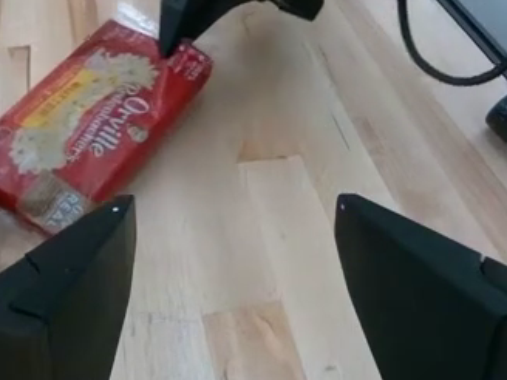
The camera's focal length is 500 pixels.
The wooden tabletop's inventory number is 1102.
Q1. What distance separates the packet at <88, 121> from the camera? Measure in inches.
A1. 12.2

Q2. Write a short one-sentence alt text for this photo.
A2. A red Orville Redenbacher's popcorn packet lies on a light wooden surface near black gripper parts.

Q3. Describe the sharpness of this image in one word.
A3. Soft

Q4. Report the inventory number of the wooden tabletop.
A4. The wooden tabletop's inventory number is 1102.

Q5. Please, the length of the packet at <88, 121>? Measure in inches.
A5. 5.5

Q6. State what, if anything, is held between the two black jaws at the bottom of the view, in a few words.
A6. Nothing, the jaws are open

